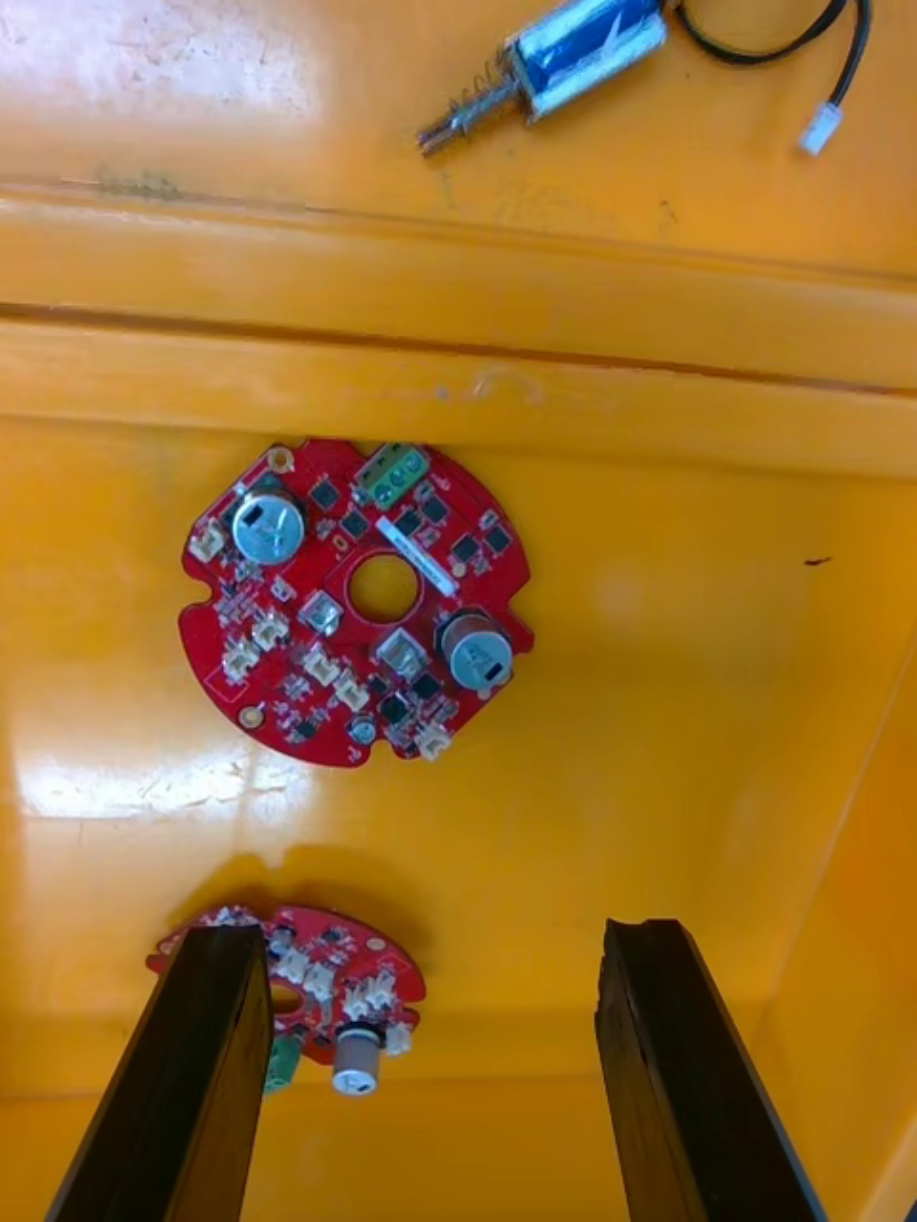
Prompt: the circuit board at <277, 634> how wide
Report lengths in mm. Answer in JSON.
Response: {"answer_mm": 81}

